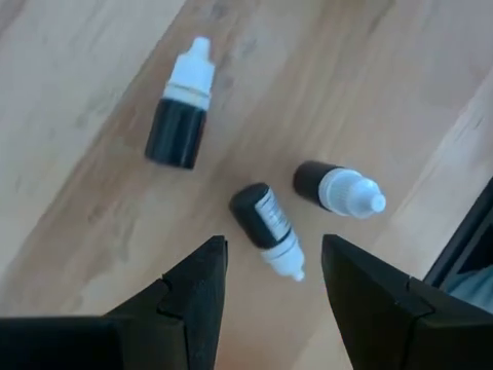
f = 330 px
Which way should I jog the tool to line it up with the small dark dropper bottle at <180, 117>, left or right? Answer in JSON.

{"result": "left"}

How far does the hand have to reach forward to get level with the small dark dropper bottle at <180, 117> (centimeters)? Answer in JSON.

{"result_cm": 2.4}

